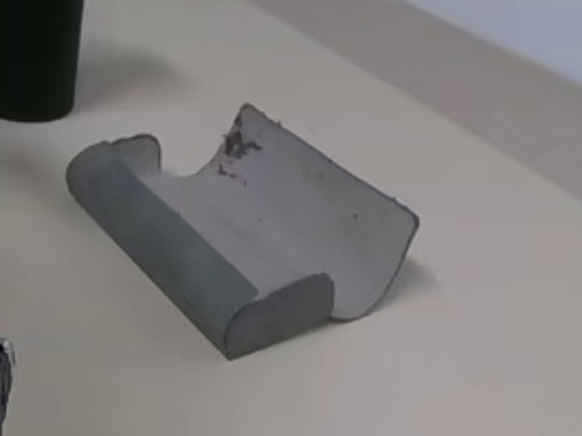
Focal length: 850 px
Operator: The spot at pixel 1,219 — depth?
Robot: Estimated at 40.6 cm.
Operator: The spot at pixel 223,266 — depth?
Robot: Estimated at 35.2 cm.
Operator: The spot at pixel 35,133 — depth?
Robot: Estimated at 49.3 cm.
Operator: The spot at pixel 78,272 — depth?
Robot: Estimated at 37.9 cm.
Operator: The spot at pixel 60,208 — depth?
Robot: Estimated at 42.4 cm.
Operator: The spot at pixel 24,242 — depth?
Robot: Estimated at 39.3 cm.
